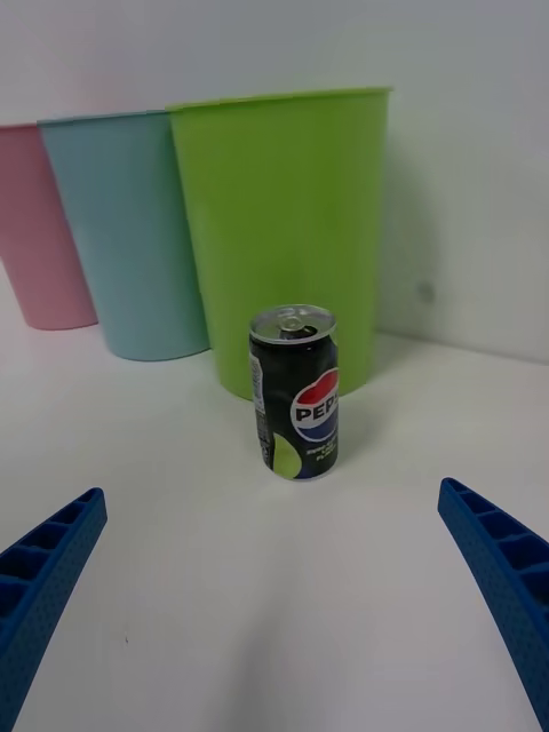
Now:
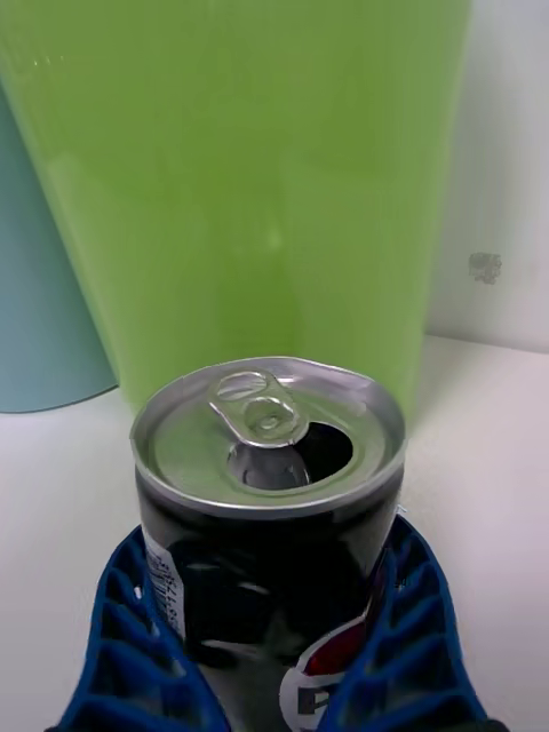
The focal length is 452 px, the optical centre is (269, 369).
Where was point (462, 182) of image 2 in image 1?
[405, 245]
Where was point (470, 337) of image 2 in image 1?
[417, 337]
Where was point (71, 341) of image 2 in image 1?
[184, 320]
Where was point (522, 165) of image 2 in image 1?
[434, 238]
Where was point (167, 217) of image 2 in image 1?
[249, 256]
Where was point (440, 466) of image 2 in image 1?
[376, 391]
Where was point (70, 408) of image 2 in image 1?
[178, 360]
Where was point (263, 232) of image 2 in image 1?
[285, 264]
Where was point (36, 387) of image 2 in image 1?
[162, 345]
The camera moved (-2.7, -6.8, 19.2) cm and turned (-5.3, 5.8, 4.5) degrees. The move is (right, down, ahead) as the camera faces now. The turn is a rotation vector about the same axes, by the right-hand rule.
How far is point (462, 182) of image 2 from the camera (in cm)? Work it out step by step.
Match in image 1: (405, 245)
Lens distortion: small
Without the rotation = (405, 245) rotated by (5.3, -5.8, -4.5) degrees = (348, 194)
Disparity in x = 348 - 462 = -114 px
Pixels from centre = 348 - 269 = 79 px
Depth = (focal length × move right - pixels from centre × move ahead) / disparity = (452 × (-2.7) - 79 × 19.2) / (-114) = (-1220.4 - 1516.8) / (-114) = -2737.2 / (-114) = 24.0 cm
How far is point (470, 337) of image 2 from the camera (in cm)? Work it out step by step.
Match in image 1: (417, 337)
Lens distortion: small
Without the rotation = (417, 337) rotated by (5.3, -5.8, -4.5) degrees = (365, 286)
Disparity in x = 365 - 470 = -105 px
Pixels from centre = 365 - 269 = 96 px
Depth = (focal length × move right - pixels from centre × move ahead) / disparity = (452 × (-2.7) - 96 × 19.2) / (-105) = (-1220.4 - 1843.2) / (-105) = -3063.6 / (-105) = 29.2 cm
